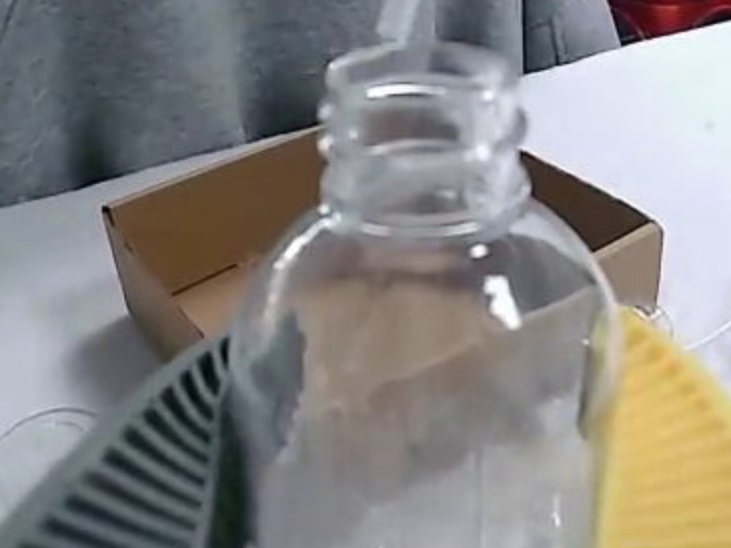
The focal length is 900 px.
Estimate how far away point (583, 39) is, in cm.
57.9
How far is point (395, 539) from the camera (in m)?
0.12
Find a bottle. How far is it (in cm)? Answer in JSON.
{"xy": [425, 335], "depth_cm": 11.7}
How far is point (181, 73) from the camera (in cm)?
45.6
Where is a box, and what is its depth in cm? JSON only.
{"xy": [189, 237], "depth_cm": 37.8}
